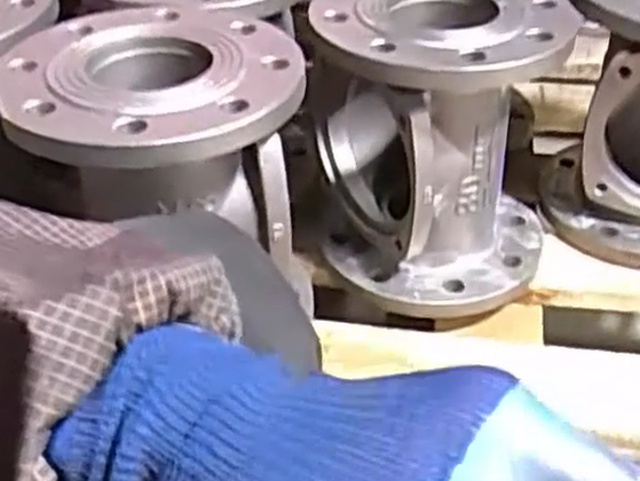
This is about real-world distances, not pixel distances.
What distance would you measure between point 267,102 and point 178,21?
0.471ft

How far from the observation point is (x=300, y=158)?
85.0 centimetres

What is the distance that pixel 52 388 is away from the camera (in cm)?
19.6

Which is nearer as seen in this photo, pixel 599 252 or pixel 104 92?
pixel 104 92

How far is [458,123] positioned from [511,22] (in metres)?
0.081

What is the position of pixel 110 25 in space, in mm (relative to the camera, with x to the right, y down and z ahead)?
(-147, -151, 607)

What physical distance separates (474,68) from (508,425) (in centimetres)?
39.4

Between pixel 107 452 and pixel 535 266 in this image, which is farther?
pixel 535 266

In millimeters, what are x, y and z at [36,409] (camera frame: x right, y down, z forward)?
(-63, 38, 195)

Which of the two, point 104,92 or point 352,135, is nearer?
point 104,92

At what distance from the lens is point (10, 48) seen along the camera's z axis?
568mm

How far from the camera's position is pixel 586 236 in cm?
72.9

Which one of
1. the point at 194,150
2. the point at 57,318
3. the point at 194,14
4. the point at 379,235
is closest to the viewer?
the point at 57,318

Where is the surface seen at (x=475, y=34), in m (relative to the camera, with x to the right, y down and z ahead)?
(0.107, -0.142, 0.577)

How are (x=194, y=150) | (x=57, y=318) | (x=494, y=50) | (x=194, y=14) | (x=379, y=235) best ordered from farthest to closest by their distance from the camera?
(x=379, y=235), (x=194, y=14), (x=494, y=50), (x=194, y=150), (x=57, y=318)

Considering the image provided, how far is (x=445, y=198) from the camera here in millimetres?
654

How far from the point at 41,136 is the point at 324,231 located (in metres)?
0.311

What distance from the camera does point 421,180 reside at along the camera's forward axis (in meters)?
0.614

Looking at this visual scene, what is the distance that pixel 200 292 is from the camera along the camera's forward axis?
235mm

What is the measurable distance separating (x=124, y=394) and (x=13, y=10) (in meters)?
0.495

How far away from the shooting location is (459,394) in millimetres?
194

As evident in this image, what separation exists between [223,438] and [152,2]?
0.504 metres

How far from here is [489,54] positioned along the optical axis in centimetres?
55.7
